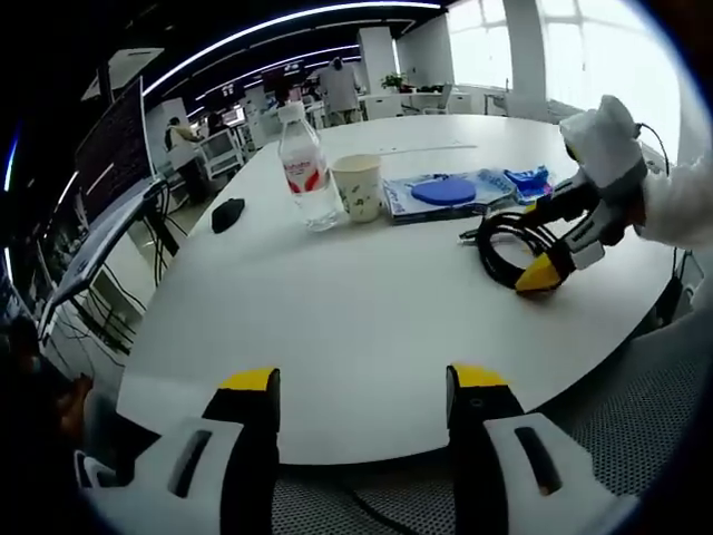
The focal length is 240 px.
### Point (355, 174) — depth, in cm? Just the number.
26.5

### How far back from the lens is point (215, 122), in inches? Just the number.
82.2

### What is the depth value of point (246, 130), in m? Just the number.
2.768

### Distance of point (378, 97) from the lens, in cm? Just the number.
260.9

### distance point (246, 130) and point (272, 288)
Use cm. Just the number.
362.4

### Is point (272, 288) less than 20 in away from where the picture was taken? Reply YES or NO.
YES

